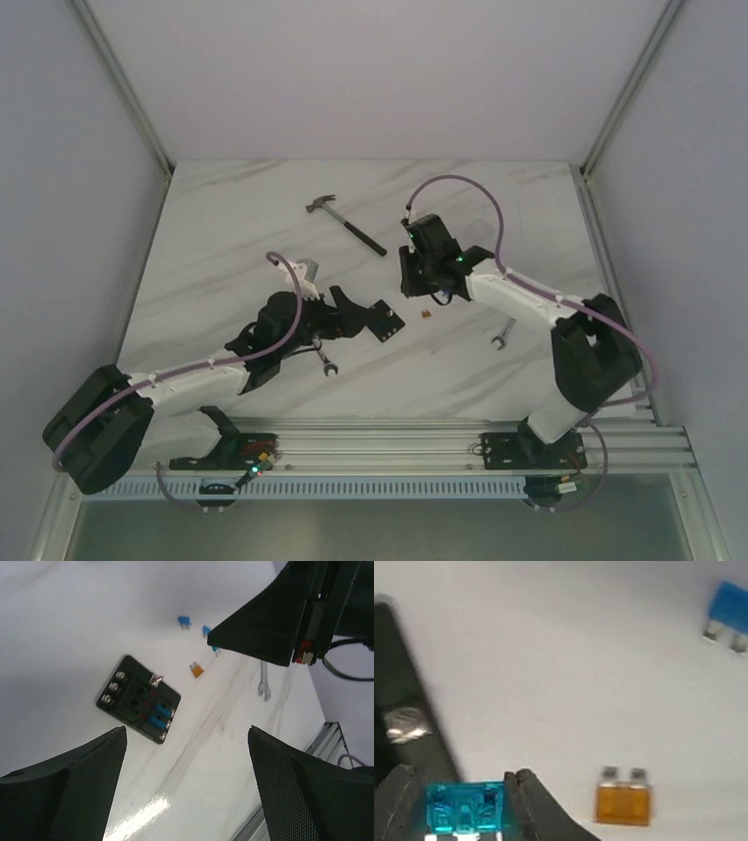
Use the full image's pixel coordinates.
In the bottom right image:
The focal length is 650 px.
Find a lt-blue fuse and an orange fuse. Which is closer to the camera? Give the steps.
Lt-blue fuse: at (465, 808), depth: about 15.0 cm
Orange fuse: at (625, 797), depth: about 22.3 cm
Depths: 15.0 < 22.3
Closer: lt-blue fuse
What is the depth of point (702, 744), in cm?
21.6
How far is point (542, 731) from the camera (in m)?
0.23
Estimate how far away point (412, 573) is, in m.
0.22
